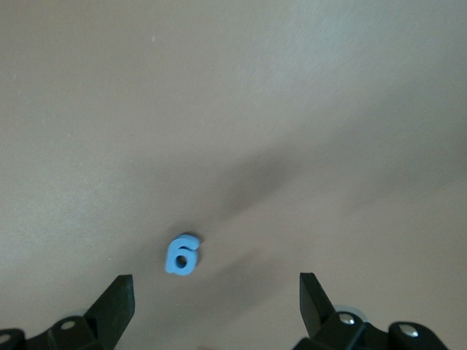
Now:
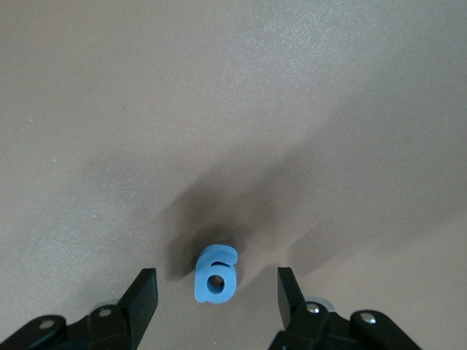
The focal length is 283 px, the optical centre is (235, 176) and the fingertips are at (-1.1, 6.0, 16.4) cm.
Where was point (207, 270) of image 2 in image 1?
[176, 251]
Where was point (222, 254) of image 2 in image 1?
[187, 242]
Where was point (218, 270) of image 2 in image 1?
[183, 252]
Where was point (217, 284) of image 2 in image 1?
[181, 262]
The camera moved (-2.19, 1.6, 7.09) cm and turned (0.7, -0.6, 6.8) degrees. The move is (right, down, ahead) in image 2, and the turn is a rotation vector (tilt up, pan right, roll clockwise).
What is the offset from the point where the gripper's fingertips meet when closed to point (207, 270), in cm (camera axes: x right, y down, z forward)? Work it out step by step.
In image 1: (176, 251)
Lens distortion: small
Without the rotation = (176, 251) rotated by (-0.7, 0.6, -6.8) degrees = (188, 261)
Shift in x = 188 - 207 = -19 px
Pixels from centre = 188 - 235 = -47 px
Depth = (focal length * move right - pixels from centre * move ahead) / shift = (283 * (-2.19) - (-47) * 7.09) / (-19) = (-619.77 - (-333.23)) / (-19) = -286.54 / (-19) = 15.1 cm
Right of the camera = (x - centre x) * depth / focal length = (207 - 235) * 15.1 / 283 = -1.5 cm
Down from the camera = (y - centre y) * depth / focal length = (270 - 176) * 15.1 / 283 = 5.0 cm
Offset = (right, down, depth) - fingertips = (-1.5, 5.0, 15.1) - (-1.1, 6.0, 16.4) = (-0.4, -1.0, -1.3) cm
Between the fingers? maybe
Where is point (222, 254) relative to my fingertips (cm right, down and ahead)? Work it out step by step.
In image 1: (187, 242)
Lens distortion: small
Without the rotation = (187, 242) rotated by (-0.7, 0.6, -6.8) degrees = (198, 251)
Shift in x = 198 - 222 = -24 px
Pixels from centre = 198 - 235 = -37 px
Depth = (focal length * move right - pixels from centre * move ahead) / shift = (283 * (-2.19) - (-37) * 7.09) / (-24) = (-619.77 - (-262.33)) / (-24) = -357.44 / (-24) = 14.9 cm
Right of the camera = (x - centre x) * depth / focal length = (222 - 235) * 14.9 / 283 = -0.7 cm
Down from the camera = (y - centre y) * depth / focal length = (254 - 176) * 14.9 / 283 = 4.1 cm
Offset = (right, down, depth) - fingertips = (-0.7, 4.1, 14.9) - (-1.1, 6.0, 16.4) = (0.4, -1.9, -1.5) cm
Between the fingers? no
